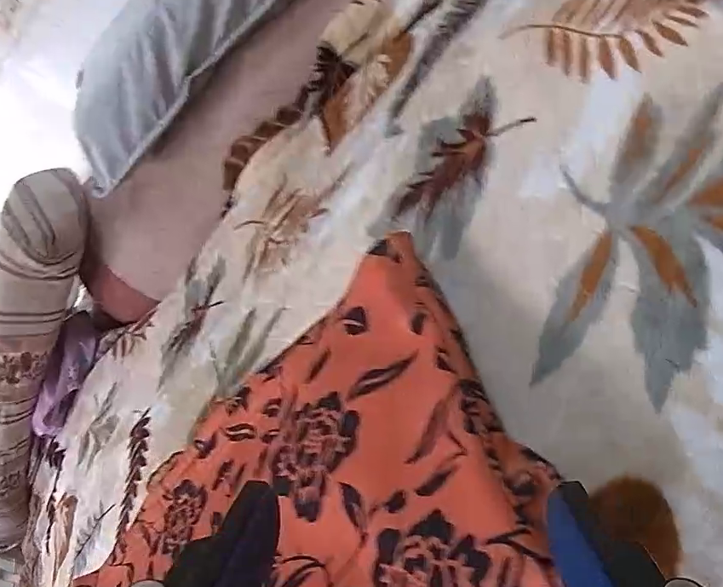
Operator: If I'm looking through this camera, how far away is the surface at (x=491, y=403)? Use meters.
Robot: 0.237 m or so.
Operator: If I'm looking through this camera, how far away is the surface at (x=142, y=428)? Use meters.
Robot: 0.569 m or so.
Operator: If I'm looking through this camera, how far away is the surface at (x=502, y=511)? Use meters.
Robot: 0.169 m or so.
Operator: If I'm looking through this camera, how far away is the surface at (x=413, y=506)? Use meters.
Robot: 0.206 m or so.
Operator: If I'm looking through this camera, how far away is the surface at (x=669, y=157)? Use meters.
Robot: 0.221 m or so.
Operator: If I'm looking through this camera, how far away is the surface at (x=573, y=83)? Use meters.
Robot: 0.309 m or so.
